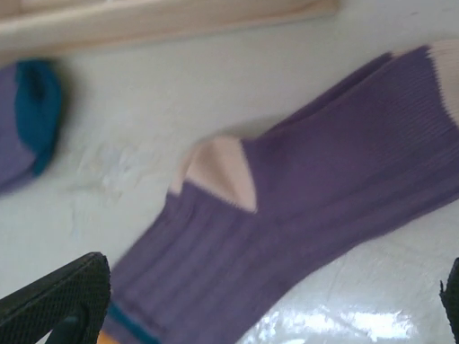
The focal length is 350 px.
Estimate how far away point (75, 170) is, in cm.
24.5
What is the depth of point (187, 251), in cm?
21.3
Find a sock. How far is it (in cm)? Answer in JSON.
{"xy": [23, 89], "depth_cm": 22.4}
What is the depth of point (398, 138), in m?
0.185
